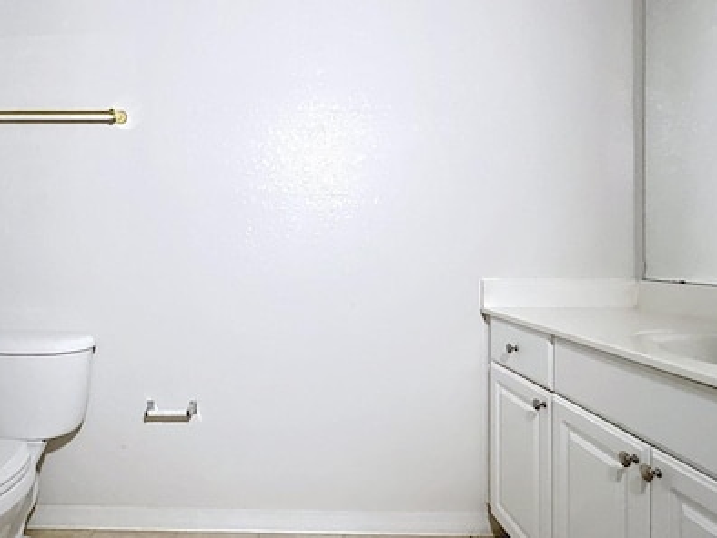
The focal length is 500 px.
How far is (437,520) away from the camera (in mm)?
1763

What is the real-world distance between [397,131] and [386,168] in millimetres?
125

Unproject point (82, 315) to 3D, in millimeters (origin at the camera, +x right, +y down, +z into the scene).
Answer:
(-927, 156, 1547)

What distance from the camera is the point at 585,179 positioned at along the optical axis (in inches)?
70.5

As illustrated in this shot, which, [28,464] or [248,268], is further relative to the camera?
[248,268]

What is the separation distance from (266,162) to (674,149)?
4.08ft

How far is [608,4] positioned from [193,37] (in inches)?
54.2

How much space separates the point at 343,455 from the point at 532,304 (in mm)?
800

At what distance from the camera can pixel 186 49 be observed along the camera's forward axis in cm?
155

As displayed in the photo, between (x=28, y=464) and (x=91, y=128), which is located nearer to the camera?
(x=28, y=464)

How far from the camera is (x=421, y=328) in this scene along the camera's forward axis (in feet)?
5.69

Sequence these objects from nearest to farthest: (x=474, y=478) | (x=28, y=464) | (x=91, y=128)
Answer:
(x=28, y=464) → (x=91, y=128) → (x=474, y=478)

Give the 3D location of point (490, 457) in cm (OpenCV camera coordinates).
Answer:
(41, 61, 175)

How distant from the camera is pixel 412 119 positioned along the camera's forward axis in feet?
5.52

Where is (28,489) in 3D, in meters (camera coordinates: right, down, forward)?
(-0.91, 0.61, 1.26)

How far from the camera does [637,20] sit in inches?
70.6

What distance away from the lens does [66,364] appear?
55.8 inches

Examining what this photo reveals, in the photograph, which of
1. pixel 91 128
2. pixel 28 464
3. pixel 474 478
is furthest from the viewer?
pixel 474 478

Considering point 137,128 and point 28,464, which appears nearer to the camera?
point 28,464

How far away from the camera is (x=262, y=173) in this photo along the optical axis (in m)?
1.61

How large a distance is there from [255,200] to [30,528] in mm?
1350

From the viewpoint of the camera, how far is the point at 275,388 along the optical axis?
1.67 meters

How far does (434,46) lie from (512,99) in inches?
12.3
